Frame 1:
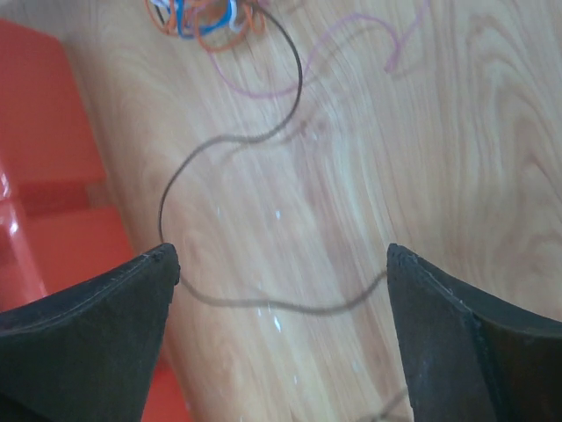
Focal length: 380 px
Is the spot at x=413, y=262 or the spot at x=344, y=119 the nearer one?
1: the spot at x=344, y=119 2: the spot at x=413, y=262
2
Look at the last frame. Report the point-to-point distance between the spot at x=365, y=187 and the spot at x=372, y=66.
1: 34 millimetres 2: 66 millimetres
2
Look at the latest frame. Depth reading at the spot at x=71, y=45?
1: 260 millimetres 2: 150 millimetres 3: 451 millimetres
1
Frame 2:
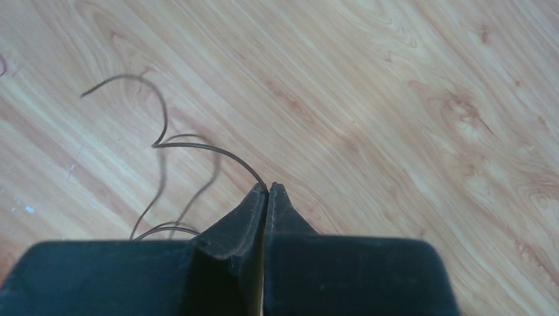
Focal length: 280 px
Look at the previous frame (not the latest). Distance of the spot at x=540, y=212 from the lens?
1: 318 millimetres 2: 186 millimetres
2
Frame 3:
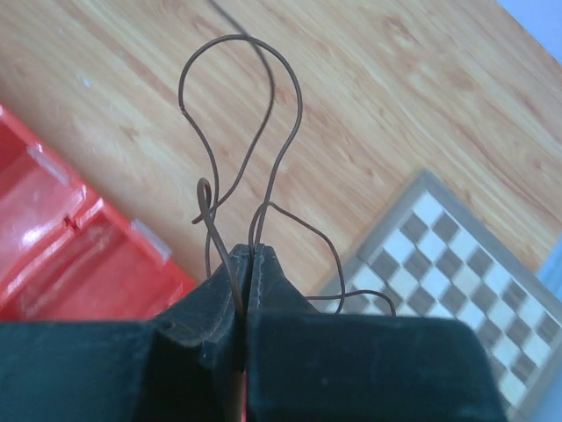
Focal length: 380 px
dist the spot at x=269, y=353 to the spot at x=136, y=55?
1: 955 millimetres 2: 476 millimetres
2
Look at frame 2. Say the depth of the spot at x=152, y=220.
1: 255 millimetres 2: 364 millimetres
1
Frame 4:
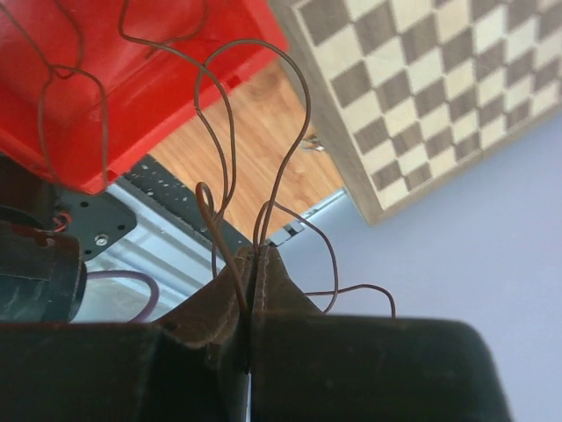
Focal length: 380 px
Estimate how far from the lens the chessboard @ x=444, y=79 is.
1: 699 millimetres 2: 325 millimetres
2
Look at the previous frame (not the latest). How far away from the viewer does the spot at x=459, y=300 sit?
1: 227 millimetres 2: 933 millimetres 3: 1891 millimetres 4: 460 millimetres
4
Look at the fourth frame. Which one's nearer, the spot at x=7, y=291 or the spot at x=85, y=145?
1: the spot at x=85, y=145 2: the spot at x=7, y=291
2
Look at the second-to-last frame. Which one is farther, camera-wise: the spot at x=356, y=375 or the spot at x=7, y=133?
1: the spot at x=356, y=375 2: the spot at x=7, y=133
2
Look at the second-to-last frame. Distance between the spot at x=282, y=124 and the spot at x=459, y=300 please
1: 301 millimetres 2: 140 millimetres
1
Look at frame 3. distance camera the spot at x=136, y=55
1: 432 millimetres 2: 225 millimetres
1
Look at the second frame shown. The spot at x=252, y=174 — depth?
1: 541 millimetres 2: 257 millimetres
2
